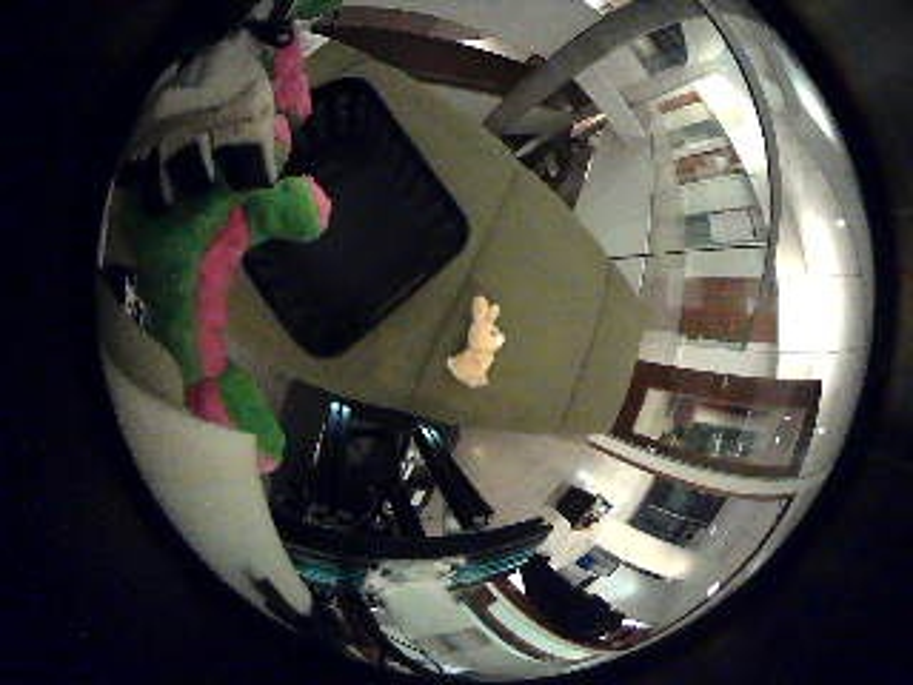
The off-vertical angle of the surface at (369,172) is 87 deg.
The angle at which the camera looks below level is 63 deg.
